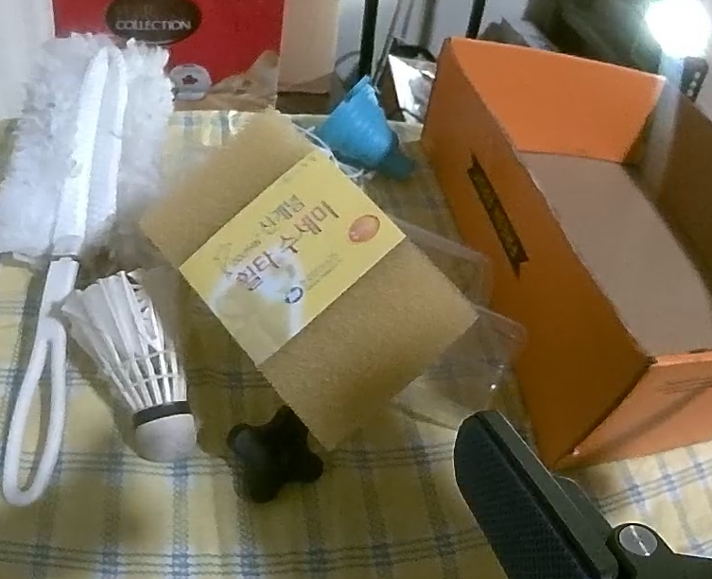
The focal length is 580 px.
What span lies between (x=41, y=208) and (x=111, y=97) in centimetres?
8.9

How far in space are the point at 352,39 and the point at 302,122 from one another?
2.393 feet

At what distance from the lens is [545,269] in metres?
0.287

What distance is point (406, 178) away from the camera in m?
0.428

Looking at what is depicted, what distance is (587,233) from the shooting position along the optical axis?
1.401 feet

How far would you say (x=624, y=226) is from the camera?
1.460 ft

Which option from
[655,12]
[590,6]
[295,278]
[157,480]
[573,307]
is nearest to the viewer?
[295,278]

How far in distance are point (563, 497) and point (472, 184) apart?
307mm

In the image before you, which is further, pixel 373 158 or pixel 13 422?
pixel 373 158

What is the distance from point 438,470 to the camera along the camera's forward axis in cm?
27.1

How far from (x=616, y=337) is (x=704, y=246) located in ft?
0.952

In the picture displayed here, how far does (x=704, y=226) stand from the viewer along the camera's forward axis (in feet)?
1.447

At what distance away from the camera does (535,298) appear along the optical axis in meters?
0.299

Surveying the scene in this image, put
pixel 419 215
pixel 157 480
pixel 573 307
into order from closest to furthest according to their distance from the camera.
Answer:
1. pixel 157 480
2. pixel 573 307
3. pixel 419 215

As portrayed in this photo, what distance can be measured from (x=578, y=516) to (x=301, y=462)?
7.12 inches

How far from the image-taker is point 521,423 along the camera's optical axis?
0.980ft

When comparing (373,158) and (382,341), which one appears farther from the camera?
(373,158)

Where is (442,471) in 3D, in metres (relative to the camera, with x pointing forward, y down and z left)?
(0.271, 0.086, -0.045)

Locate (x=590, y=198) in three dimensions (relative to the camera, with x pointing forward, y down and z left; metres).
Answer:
(0.462, -0.071, -0.201)

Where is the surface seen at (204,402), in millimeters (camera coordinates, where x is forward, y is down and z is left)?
(270, 55, 71)

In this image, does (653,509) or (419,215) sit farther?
(419,215)

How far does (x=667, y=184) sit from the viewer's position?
19.06 inches

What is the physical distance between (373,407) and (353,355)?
2.1 centimetres
